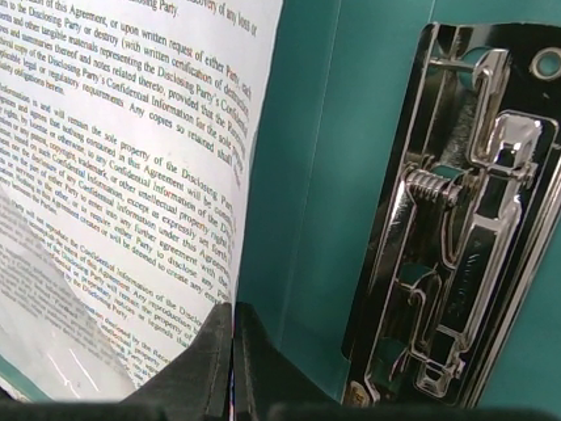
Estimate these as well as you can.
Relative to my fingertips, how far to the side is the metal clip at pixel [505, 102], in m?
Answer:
right by 0.053
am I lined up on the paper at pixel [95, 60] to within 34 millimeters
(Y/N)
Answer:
N.
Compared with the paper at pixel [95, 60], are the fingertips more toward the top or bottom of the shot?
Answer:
Bottom.
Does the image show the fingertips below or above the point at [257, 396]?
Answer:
Above.
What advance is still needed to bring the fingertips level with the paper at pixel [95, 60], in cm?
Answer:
6.4
